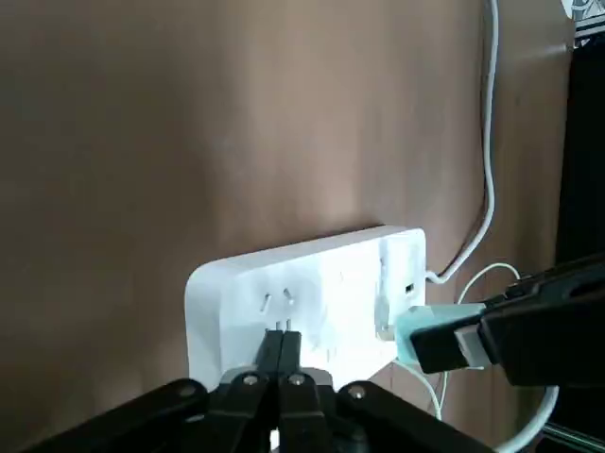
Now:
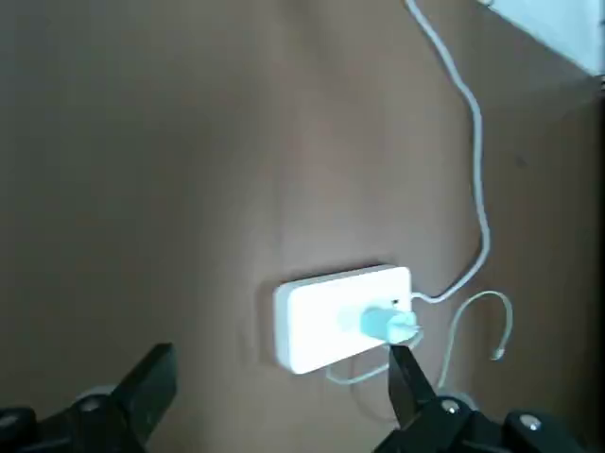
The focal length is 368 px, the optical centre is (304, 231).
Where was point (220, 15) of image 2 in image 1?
out of view
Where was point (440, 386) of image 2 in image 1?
[439, 398]
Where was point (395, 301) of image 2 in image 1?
[409, 287]
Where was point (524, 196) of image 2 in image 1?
[518, 147]
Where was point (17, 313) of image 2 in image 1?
out of view
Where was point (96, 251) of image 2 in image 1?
out of view
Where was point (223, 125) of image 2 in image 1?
out of view
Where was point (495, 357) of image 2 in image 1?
hidden
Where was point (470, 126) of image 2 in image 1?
[482, 35]
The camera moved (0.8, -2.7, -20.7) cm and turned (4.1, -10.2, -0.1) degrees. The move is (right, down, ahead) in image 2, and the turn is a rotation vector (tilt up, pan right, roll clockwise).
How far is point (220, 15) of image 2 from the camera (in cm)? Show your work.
Same point in image 1: out of view, so can't triangulate
Estimated depth ≈ 32.5 cm
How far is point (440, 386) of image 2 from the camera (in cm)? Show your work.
Same point in image 1: (439, 398)
Lens distortion: small
With the camera's turn undone = (439, 398) rotated by (-4.1, 10.2, 0.1) degrees = (526, 448)
Shift in x = 526 − 440 = 86 px
Pixels from centre = 526 − 304 = 222 px
Depth = (focal length × move right − pixels from centre × move ahead) / shift = (368 × 0.8 − 222 × (-20.7)) / 86 = (294.4 − (-4595.4)) / 86 = 4889.8 / 86 = 56.9 cm
